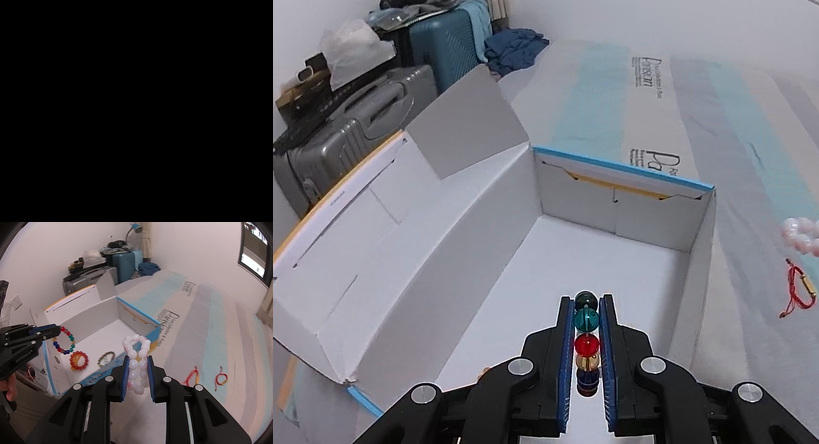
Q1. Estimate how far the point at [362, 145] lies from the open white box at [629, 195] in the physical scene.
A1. about 530 millimetres

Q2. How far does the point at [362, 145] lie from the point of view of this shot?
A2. about 552 millimetres

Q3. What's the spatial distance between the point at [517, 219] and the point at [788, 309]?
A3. about 385 millimetres

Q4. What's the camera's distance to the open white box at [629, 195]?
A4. about 365 millimetres

